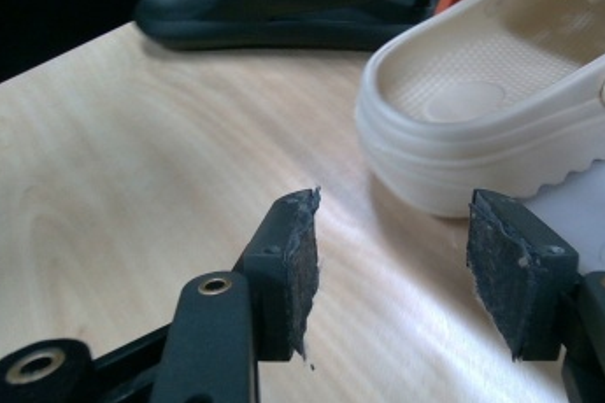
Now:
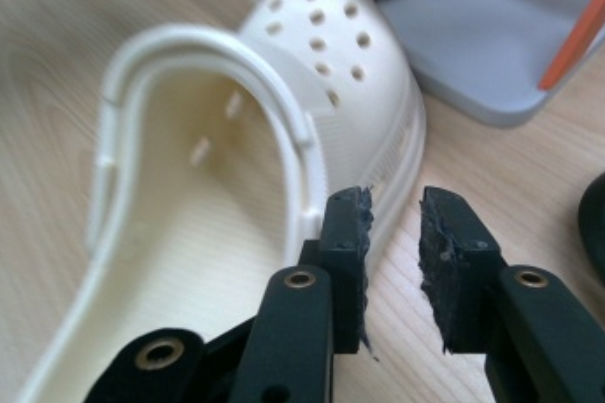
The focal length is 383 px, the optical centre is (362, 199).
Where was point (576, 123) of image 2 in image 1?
out of view
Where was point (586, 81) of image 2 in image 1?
out of view
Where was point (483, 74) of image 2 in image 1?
out of view
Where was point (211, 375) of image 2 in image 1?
on the gripper
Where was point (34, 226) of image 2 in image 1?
out of view
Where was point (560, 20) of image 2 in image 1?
out of view
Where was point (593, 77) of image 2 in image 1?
out of view
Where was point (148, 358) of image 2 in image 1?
on the gripper
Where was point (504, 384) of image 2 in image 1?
on the gripper
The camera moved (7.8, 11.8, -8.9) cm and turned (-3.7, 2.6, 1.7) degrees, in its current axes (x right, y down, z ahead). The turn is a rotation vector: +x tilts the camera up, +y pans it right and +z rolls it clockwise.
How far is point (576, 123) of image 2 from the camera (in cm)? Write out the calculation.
In image 1: out of view, so can't triangulate
Depth ≈ 21.5 cm
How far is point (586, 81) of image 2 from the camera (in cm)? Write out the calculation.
In image 1: out of view, so can't triangulate
Depth ≈ 23.1 cm
